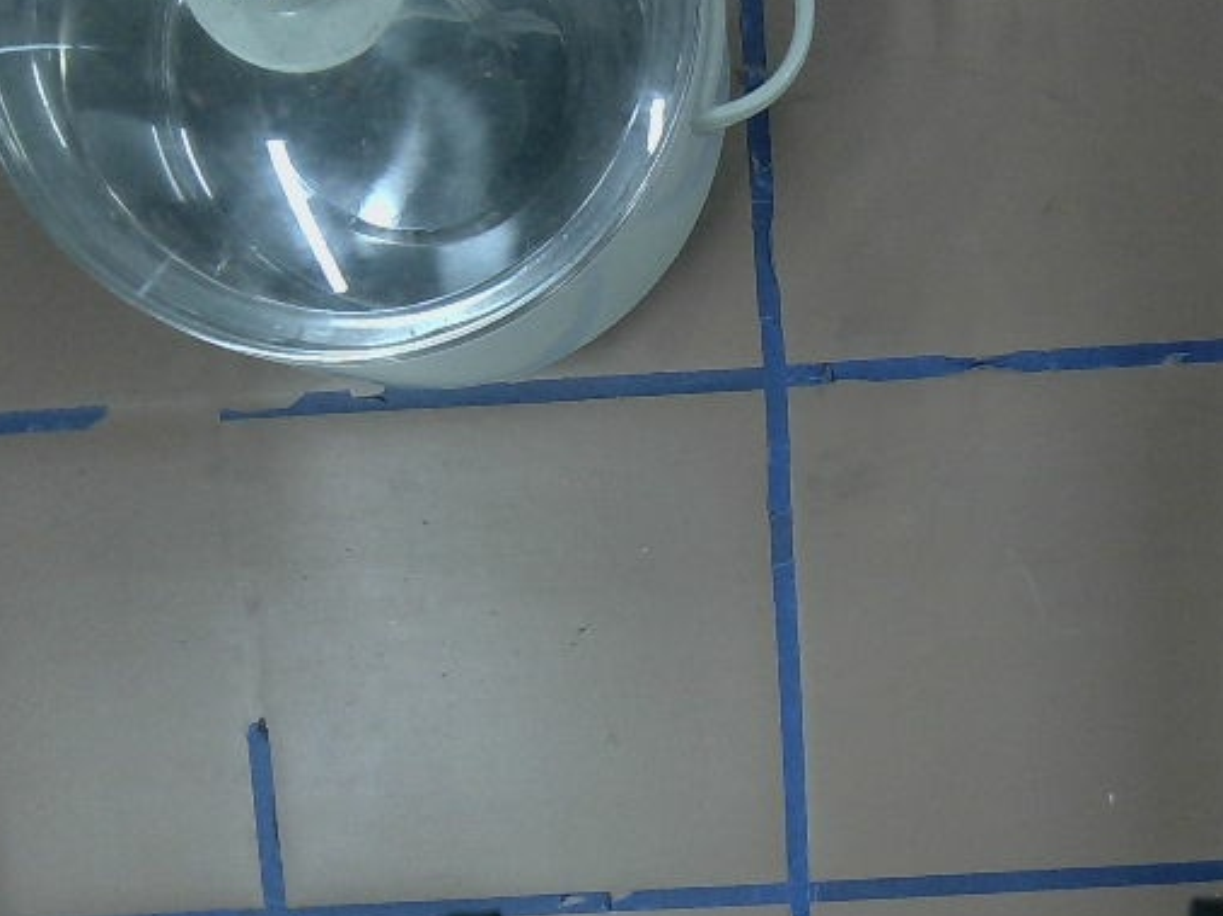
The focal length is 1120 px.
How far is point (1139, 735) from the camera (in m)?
0.513
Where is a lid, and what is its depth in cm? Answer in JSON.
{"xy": [320, 151], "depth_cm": 44.4}
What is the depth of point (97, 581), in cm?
51.0
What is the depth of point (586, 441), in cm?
50.2
